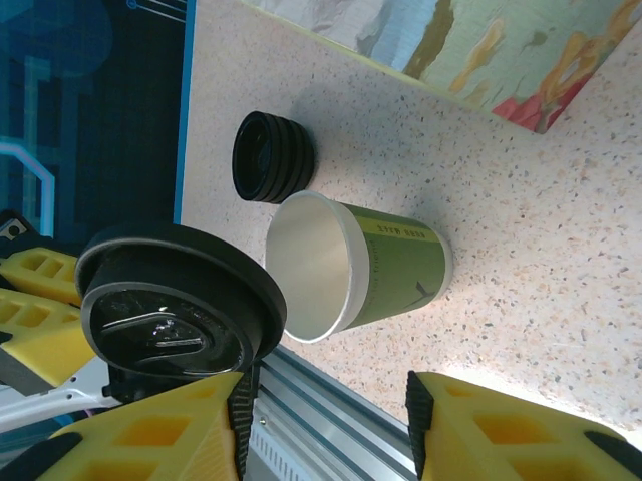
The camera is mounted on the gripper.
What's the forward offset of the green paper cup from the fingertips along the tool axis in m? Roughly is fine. 0.10 metres
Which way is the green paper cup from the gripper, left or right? right
